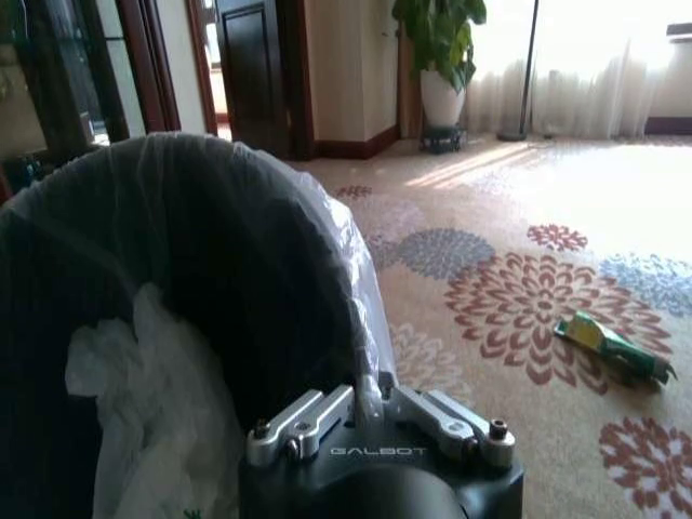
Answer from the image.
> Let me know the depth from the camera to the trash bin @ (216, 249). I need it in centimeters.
I'd estimate 21.0 cm.
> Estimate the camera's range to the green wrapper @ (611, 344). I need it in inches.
It's roughly 32.9 in from the lens.
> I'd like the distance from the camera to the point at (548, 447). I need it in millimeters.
Roughly 691 mm.
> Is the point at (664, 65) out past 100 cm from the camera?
yes
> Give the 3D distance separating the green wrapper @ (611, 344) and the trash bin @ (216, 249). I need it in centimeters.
Looks like 95.8 cm.
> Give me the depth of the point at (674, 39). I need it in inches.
Depth: 92.3 in.
